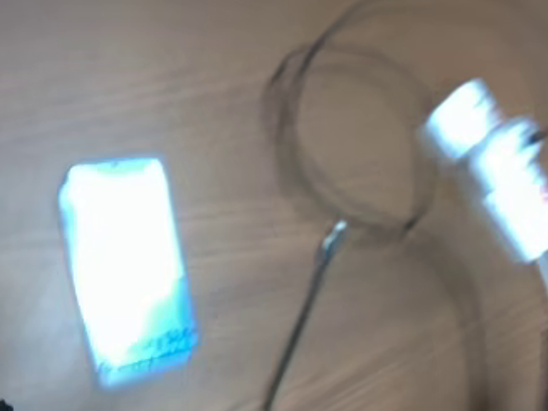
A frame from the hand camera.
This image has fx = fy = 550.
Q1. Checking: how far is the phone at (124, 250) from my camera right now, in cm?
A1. 41.6 centimeters

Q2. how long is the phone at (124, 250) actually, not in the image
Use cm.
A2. 16.4 centimeters

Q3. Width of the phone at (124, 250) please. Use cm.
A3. 8.4 centimeters

